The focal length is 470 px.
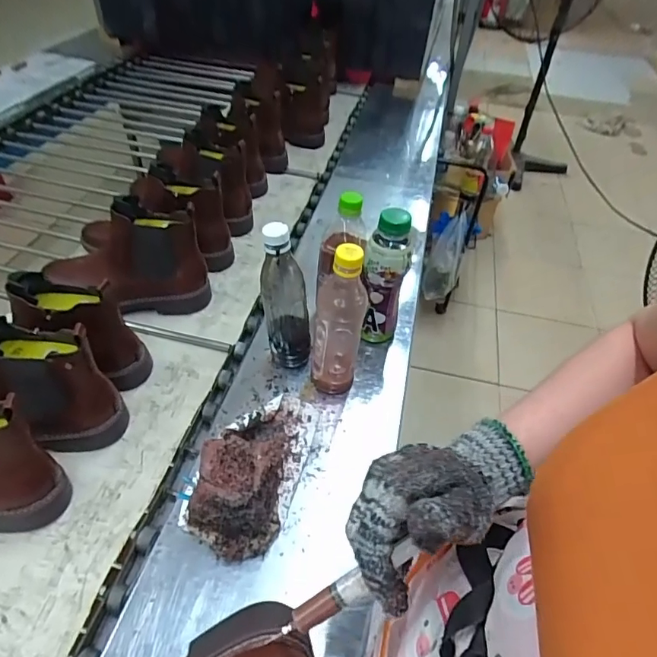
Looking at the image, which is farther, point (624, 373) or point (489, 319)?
point (489, 319)

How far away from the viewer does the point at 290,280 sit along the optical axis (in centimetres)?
56.6

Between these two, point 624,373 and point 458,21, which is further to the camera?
point 458,21

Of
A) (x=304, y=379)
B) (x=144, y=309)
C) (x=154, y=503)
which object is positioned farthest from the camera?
(x=144, y=309)

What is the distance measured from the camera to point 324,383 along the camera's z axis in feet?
2.012

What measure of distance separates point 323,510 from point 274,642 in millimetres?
192

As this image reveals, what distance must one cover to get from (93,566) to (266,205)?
0.731 m

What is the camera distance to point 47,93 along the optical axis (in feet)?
4.138

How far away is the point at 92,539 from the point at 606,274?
1.820 meters

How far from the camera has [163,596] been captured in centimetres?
44.4

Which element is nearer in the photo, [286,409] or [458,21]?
[286,409]

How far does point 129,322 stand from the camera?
28.90 inches

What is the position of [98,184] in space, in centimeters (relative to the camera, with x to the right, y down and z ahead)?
(-50.1, -31.4, 101.5)

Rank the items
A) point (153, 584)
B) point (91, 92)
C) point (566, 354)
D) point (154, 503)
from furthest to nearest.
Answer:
1. point (566, 354)
2. point (91, 92)
3. point (154, 503)
4. point (153, 584)

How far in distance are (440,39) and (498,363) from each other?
4.185ft

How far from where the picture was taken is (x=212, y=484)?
0.439 metres

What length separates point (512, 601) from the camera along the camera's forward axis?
0.950 ft

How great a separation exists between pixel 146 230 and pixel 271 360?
260 millimetres

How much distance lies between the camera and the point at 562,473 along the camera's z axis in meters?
0.244

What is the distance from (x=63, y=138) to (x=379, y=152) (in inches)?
31.02

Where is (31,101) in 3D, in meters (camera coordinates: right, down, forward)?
(-0.763, -0.583, 1.196)

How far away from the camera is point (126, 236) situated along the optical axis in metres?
0.675

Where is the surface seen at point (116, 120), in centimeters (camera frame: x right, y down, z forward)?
(-58.9, -57.8, 129.5)
